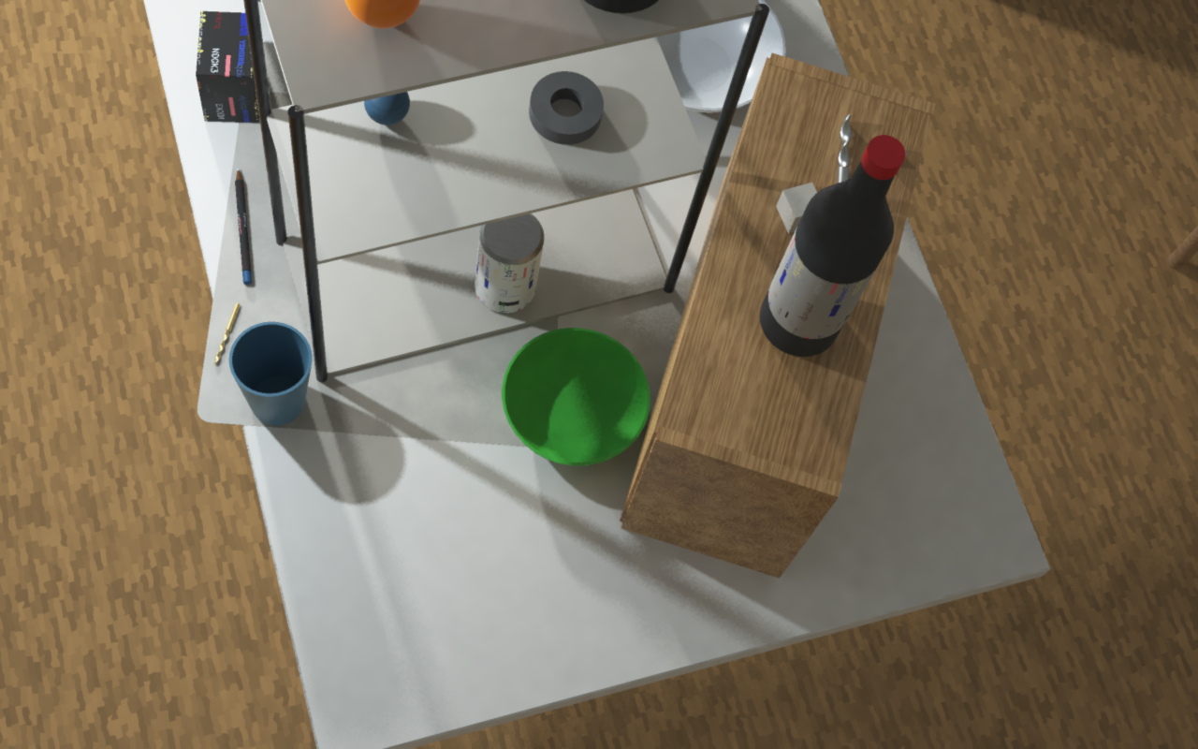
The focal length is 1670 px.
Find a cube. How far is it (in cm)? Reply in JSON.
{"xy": [795, 204], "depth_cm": 157.2}
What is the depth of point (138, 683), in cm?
234.5
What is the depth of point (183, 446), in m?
2.491
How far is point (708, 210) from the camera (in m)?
1.885
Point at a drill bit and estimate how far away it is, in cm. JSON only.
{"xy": [227, 331], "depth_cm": 175.6}
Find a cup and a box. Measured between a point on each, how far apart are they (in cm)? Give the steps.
Cup: pixel (272, 370), depth: about 173.0 cm
Box: pixel (226, 68), depth: about 178.0 cm
Gap in the image plane: about 32.6 cm
Depth gap = 178.0 - 173.0 = 5.0 cm
Distance = sqrt(gap in the image plane^2 + depth gap^2) = sqrt(32.6^2 + 5.0^2) = 33.0 cm
